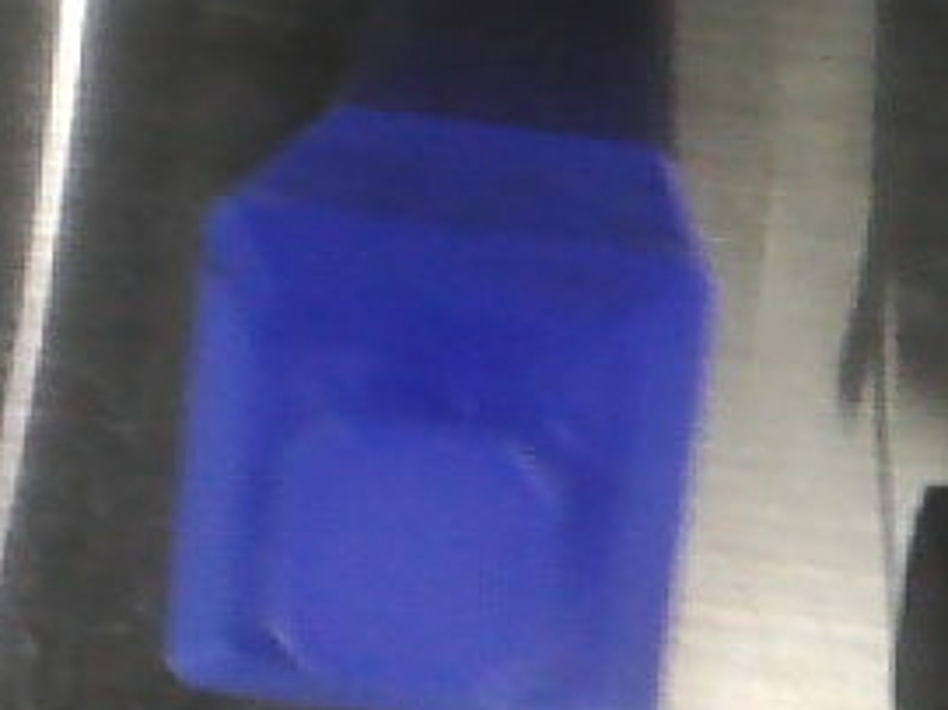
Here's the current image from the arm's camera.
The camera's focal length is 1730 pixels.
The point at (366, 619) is 82 mm above the table.
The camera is 217 mm above the table.
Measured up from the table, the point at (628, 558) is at 77 mm.
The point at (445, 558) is 81 mm above the table.
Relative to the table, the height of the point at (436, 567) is 82 mm.
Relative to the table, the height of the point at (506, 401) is 80 mm.
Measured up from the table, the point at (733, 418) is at 0 mm.
